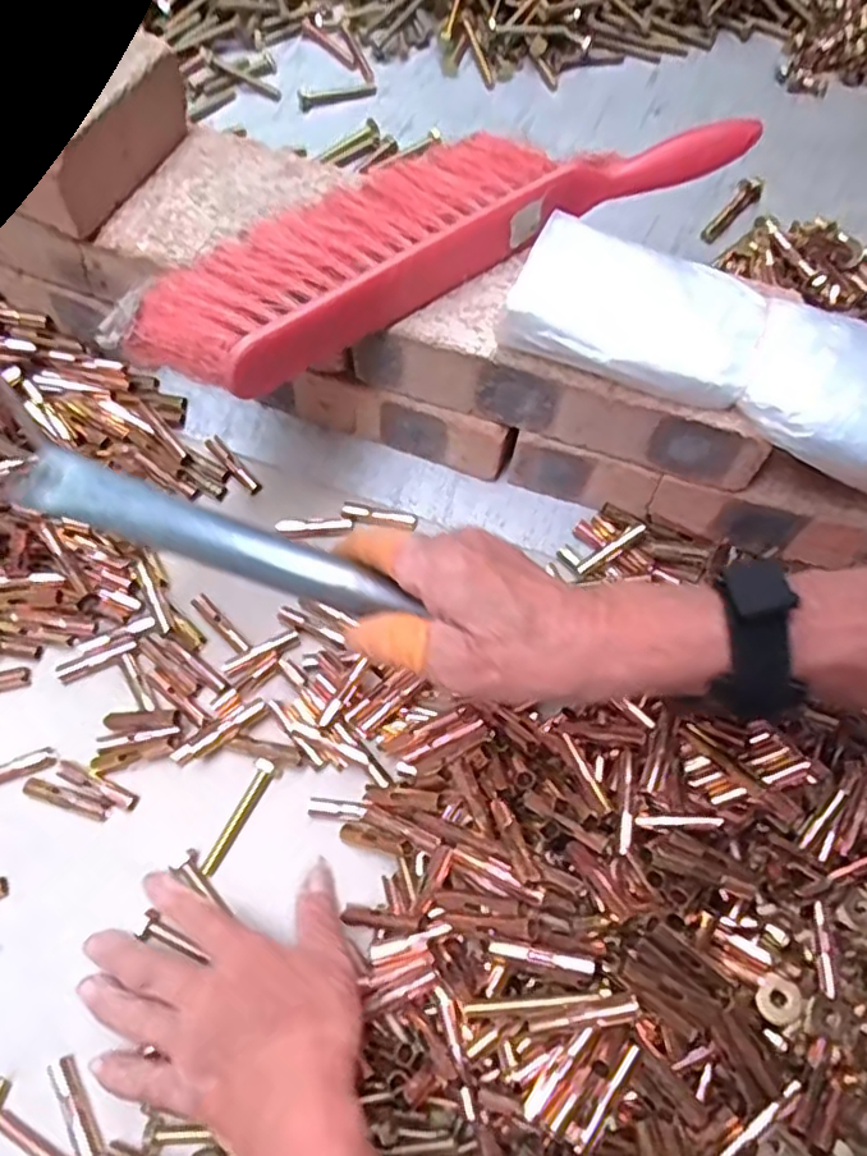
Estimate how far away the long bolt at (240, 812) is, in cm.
42.2
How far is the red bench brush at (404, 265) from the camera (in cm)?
41.1
